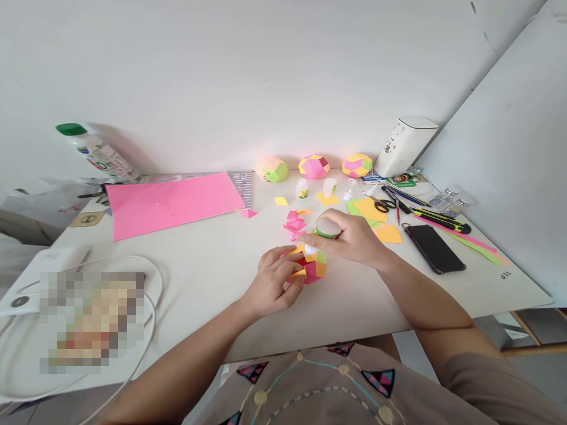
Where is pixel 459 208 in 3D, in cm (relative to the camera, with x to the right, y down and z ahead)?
(48.0, -1.4, 45.3)

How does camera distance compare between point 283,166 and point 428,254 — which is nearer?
point 428,254

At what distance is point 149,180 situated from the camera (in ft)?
2.078

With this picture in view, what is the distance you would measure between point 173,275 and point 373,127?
722 mm

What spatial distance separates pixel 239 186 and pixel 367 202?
1.257 feet

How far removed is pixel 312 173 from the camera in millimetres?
561

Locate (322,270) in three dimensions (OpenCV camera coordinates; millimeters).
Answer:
(69, 136, 321)

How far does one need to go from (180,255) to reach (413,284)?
445 mm

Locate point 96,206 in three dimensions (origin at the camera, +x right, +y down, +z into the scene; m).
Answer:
(-0.471, -0.020, 0.555)

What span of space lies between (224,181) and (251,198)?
115 millimetres

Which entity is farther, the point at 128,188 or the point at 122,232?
the point at 128,188

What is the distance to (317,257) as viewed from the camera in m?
0.320

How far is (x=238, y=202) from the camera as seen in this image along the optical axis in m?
0.533

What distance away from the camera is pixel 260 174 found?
0.565 metres

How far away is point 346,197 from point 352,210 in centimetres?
5.7

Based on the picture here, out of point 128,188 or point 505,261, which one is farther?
point 128,188

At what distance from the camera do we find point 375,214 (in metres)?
0.482

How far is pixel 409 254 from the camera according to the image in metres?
0.396

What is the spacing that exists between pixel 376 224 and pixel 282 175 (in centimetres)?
31.7

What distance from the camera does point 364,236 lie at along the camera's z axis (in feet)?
0.718

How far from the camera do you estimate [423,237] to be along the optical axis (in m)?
0.412

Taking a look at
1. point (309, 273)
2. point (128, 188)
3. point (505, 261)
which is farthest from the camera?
point (128, 188)

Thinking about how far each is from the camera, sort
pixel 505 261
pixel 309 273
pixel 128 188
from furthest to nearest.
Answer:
pixel 128 188 → pixel 505 261 → pixel 309 273
